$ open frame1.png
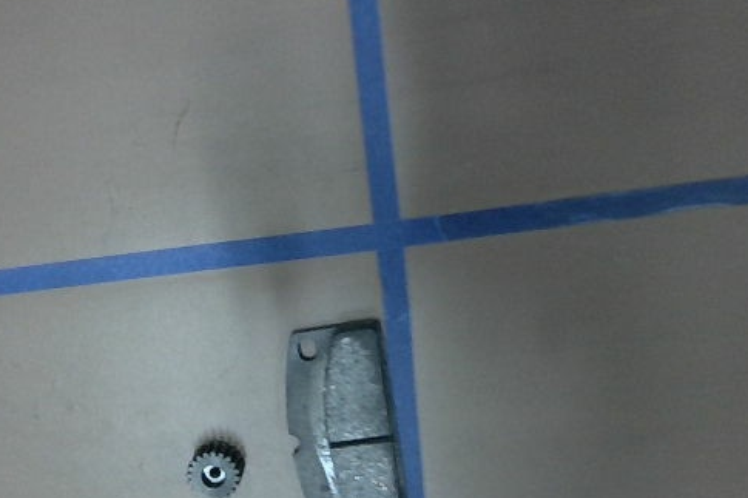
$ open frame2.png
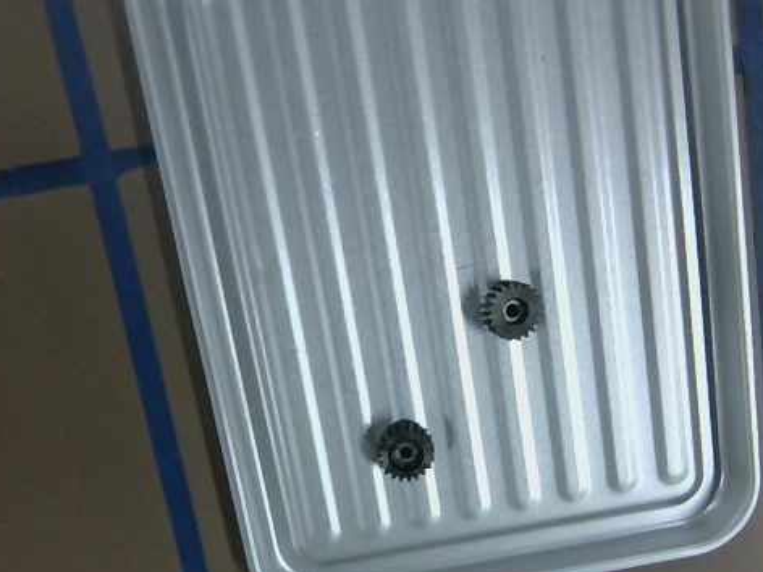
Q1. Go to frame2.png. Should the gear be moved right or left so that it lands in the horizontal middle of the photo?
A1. Left.

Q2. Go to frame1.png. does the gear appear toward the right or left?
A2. Left.

